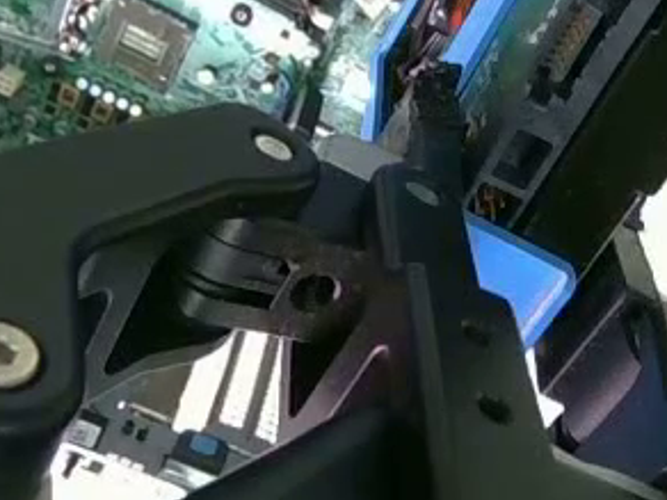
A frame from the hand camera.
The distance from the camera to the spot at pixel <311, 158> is 0.11 m.
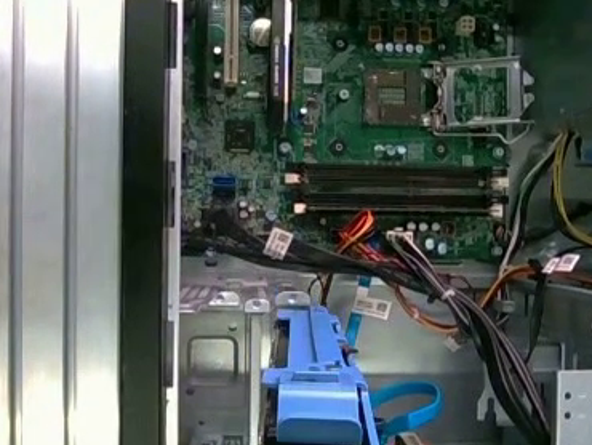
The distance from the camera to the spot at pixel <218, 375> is 0.46 m.
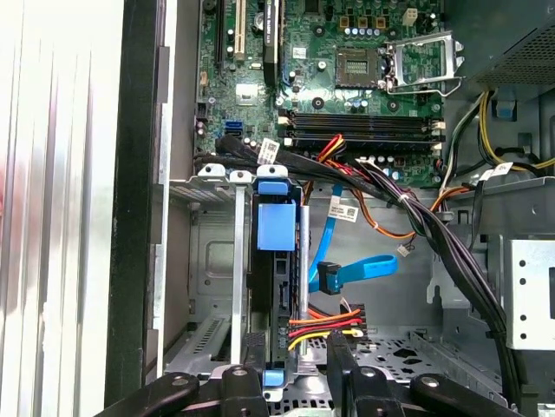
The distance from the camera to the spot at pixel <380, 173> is 0.29 m.
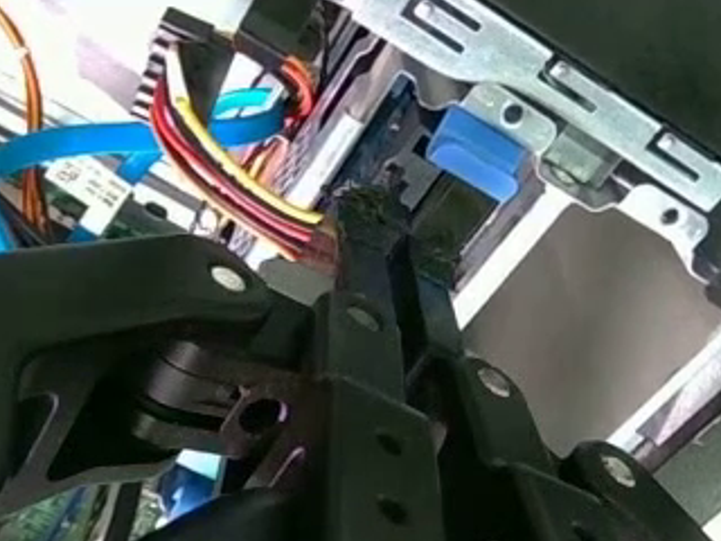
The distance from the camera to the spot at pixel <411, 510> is 0.08 m.
